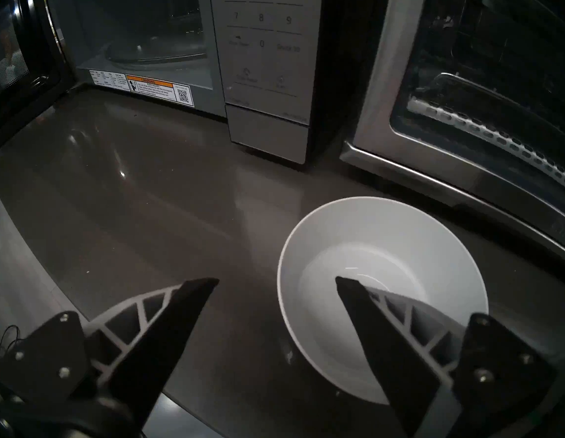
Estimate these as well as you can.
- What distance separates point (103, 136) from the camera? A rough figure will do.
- 0.28 metres or so.
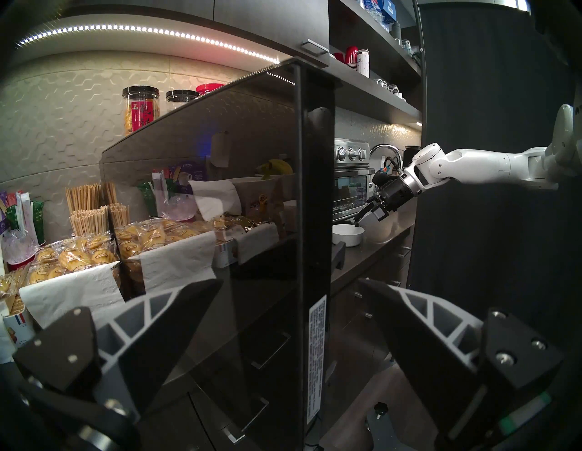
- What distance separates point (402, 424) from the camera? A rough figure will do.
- 0.79 metres or so.
